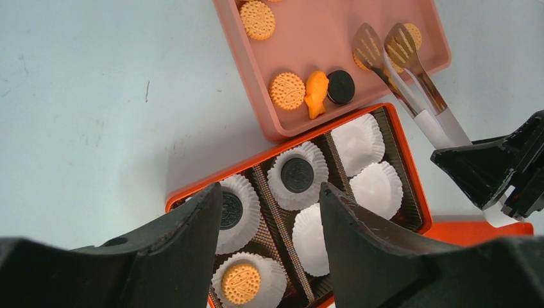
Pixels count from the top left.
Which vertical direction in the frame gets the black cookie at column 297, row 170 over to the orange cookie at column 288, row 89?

Up

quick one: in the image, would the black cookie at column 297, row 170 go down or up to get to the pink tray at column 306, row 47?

Up

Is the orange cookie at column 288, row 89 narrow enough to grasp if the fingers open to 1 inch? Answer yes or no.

No

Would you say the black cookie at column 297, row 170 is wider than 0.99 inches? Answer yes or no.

Yes

